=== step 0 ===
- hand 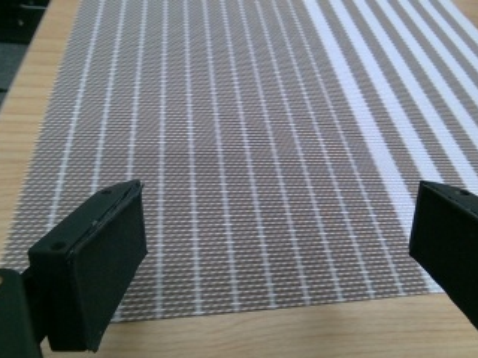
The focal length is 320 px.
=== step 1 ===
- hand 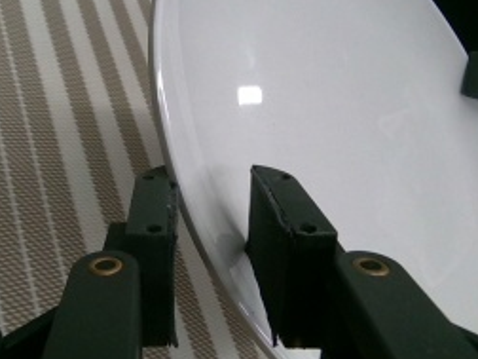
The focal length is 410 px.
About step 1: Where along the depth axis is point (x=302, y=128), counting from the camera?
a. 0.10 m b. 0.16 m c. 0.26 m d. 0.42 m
b

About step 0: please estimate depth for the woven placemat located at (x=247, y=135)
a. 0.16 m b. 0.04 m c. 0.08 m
a

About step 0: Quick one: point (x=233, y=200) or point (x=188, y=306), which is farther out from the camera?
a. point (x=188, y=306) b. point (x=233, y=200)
b

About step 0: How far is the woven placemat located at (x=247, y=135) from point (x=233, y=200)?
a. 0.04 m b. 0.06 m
a

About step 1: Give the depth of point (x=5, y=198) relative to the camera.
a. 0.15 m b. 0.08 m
a

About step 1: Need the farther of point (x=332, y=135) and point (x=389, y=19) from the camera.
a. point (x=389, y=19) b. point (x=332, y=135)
a

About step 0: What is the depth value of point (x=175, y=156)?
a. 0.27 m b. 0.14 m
b

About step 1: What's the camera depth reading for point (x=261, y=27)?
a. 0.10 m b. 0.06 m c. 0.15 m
c

